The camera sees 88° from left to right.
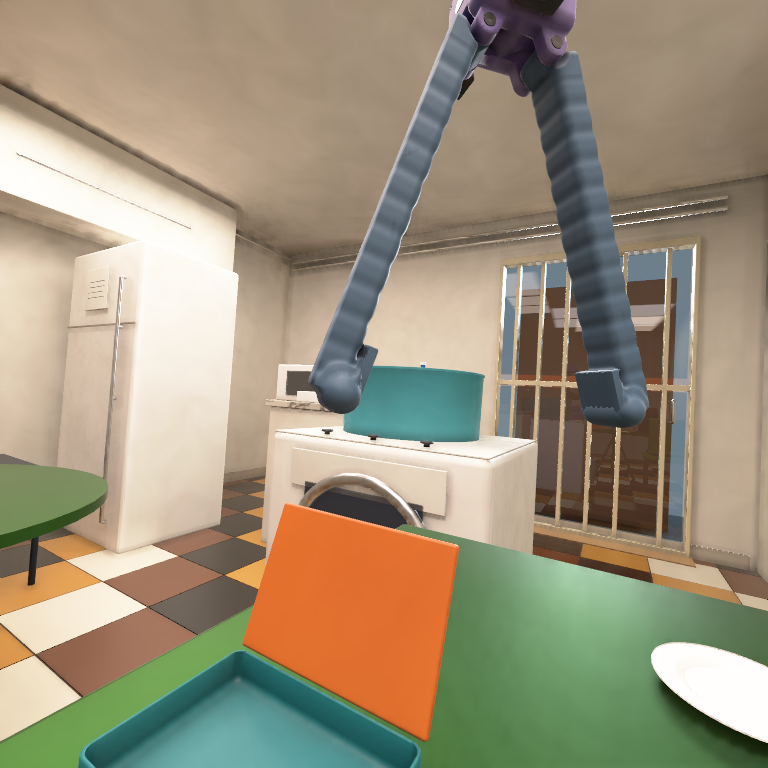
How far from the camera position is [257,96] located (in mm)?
2278

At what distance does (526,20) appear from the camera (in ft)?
0.892

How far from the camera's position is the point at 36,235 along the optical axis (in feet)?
9.054

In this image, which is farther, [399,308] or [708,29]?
[399,308]

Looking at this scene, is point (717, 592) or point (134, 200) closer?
point (717, 592)

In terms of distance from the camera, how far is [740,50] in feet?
5.937

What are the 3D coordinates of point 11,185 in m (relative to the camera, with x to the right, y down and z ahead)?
(-2.171, -1.157, 2.314)

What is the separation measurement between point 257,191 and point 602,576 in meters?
3.633

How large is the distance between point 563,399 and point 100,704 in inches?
132.62

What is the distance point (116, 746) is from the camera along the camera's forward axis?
0.959ft

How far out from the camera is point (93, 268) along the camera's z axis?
2.621m

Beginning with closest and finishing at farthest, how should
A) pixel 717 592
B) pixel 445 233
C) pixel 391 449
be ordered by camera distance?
pixel 391 449, pixel 717 592, pixel 445 233

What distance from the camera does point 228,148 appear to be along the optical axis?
2790 mm

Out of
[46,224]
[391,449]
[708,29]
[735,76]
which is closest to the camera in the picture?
[391,449]

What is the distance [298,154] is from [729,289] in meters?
3.169

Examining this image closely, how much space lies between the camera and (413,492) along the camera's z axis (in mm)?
1201

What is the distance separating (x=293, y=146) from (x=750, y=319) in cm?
333.9

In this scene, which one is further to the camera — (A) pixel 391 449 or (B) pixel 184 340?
(B) pixel 184 340

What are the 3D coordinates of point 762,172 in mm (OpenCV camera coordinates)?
(2565, -1433, 2691)

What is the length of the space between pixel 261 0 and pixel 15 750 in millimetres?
2408

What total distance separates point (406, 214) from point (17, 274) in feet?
11.593

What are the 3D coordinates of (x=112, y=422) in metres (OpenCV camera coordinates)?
(-1.634, 0.232, 2.389)

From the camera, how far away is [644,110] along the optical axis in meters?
2.204
